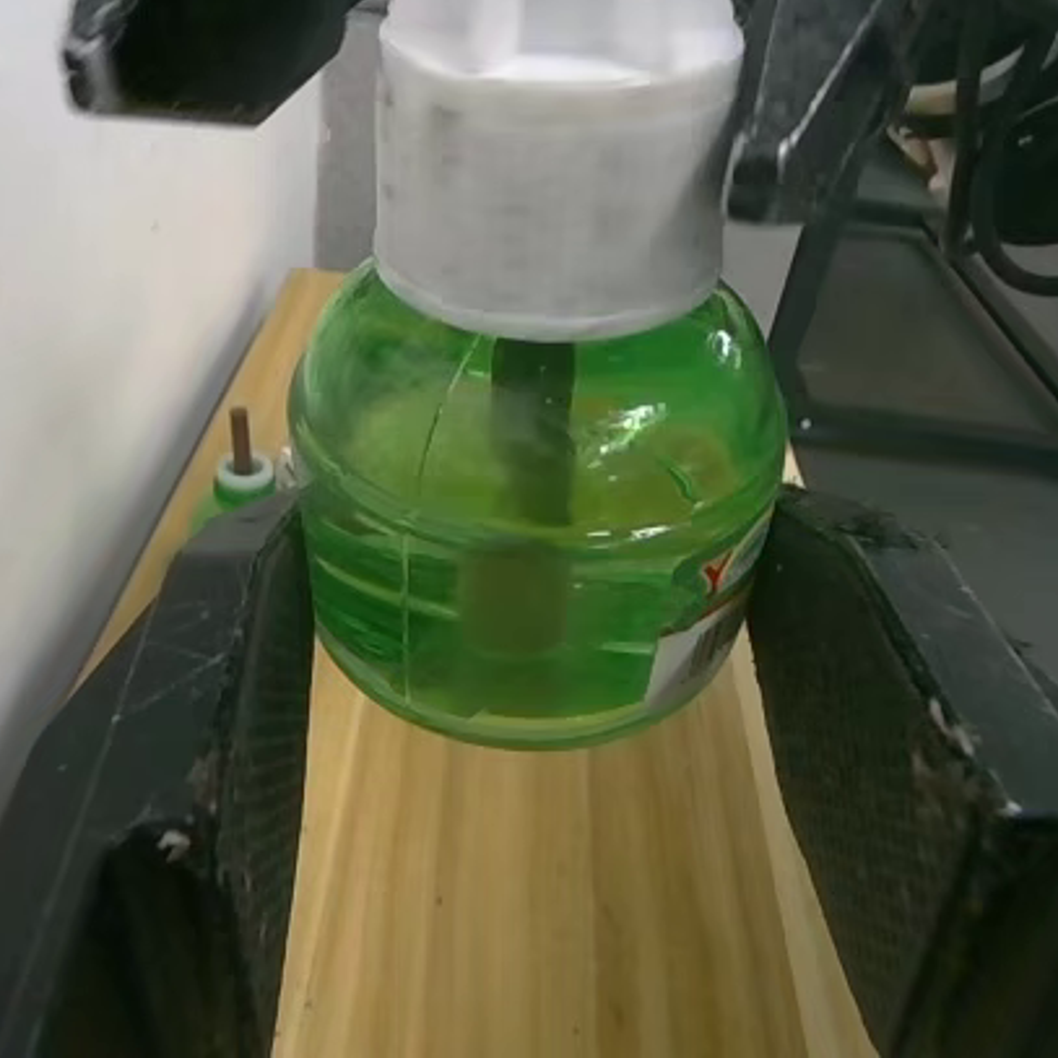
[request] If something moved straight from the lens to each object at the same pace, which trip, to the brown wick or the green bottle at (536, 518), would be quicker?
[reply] the green bottle
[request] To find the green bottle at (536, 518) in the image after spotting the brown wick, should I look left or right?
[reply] right
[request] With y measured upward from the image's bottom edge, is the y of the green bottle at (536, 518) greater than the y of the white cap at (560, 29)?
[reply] no
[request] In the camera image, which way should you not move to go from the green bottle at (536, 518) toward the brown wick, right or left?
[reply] right
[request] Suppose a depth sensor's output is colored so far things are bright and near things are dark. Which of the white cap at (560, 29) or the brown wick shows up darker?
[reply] the white cap
